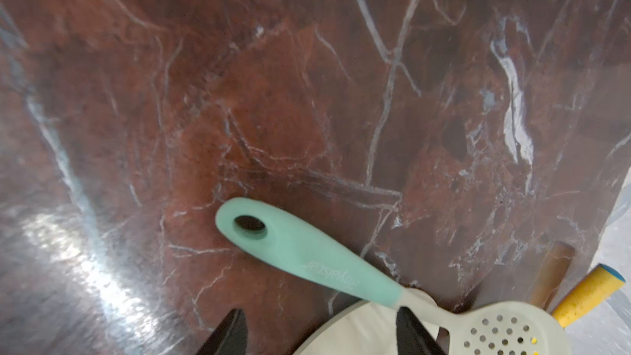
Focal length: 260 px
If I'm looking through this camera, how far away is the teal handle located at [294, 246]? [meters] Tell me briefly. Answer: Close to 0.107 m.
To pick up the teal handle located at [294, 246], how wide is it across? [meters] Tell me briefly. Answer: Roughly 0.022 m.
